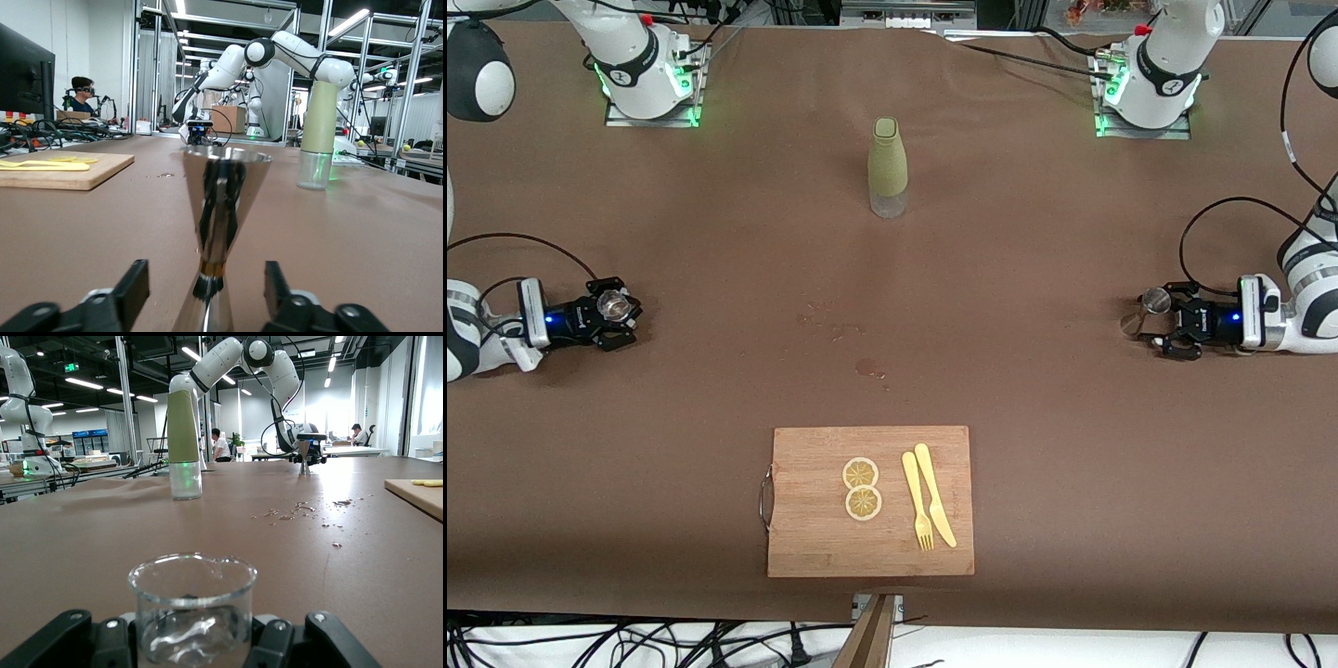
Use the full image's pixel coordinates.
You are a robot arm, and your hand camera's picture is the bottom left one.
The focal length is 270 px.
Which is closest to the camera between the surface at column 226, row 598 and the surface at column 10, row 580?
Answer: the surface at column 226, row 598
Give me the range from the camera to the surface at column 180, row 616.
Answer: 10.2 cm
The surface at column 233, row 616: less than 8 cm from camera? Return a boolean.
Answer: false
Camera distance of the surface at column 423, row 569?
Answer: 23.0 cm
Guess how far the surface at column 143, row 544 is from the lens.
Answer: 33.1 cm
